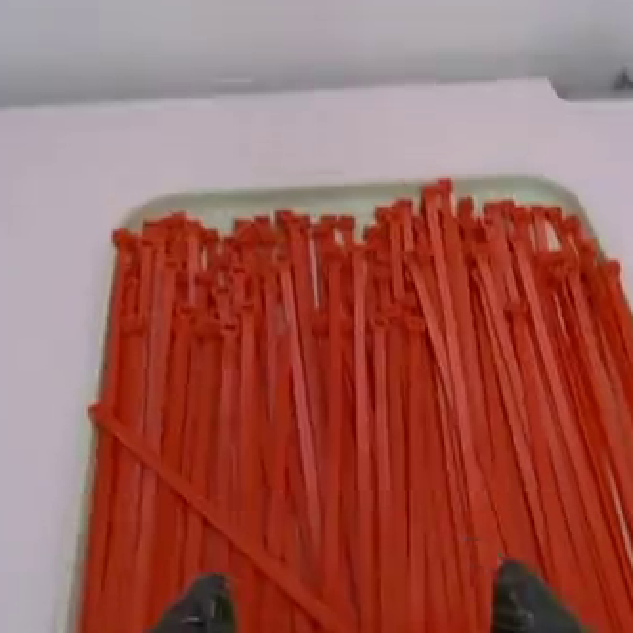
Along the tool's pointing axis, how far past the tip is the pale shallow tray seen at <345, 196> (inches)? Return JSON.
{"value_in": 14.1}
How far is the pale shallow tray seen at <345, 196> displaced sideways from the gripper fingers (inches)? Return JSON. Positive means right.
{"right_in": -0.4}
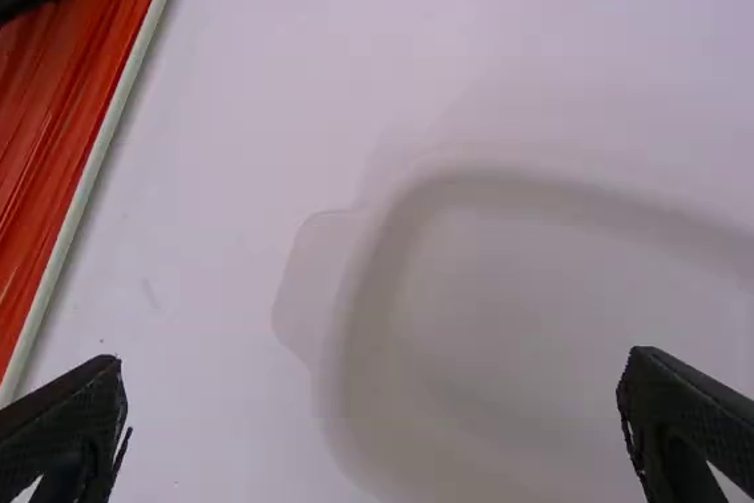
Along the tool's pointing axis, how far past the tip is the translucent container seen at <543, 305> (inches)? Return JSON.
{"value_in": 4.5}
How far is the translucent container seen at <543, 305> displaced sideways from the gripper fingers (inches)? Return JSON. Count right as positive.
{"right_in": 2.9}
